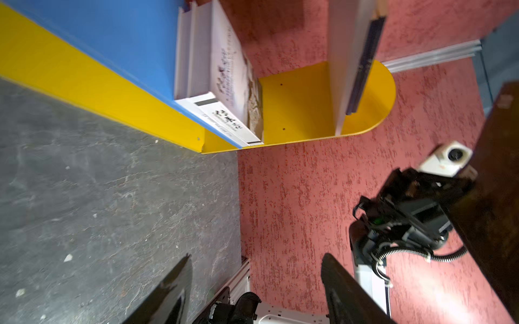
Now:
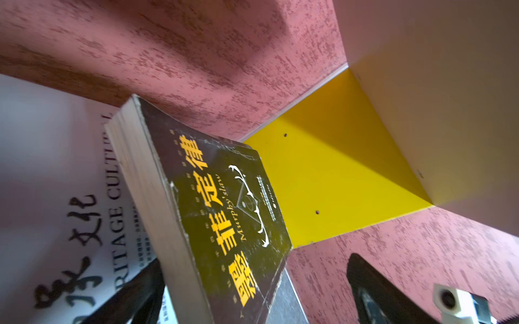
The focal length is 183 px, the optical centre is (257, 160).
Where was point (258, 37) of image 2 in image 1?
[288, 22]
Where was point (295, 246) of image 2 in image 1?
[264, 143]
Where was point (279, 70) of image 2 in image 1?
[290, 52]
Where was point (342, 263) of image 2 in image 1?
[278, 207]
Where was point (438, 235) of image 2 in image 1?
[342, 203]
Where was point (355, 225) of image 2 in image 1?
[299, 138]
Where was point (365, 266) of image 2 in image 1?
on the gripper
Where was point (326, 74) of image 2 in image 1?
hidden
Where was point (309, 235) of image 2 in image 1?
[273, 140]
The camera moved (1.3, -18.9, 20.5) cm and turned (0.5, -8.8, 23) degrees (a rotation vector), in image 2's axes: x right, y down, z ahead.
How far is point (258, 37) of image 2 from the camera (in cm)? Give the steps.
In image 1: (288, 22)
Lens distortion: small, but non-square pixels can throw off triangulation
Depth ≈ 29.9 cm
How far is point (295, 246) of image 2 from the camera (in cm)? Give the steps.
In image 1: (264, 143)
Lens distortion: small, but non-square pixels can throw off triangulation
Depth ≈ 30.4 cm
